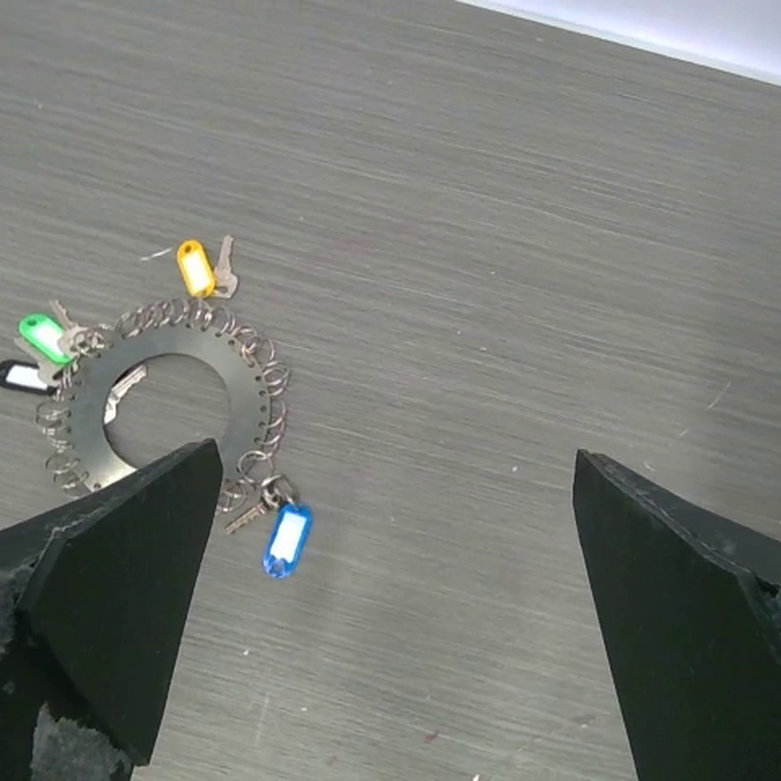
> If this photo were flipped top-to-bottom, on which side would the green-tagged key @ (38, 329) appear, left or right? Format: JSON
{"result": "left"}
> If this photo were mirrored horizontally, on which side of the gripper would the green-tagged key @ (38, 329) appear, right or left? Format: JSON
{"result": "right"}
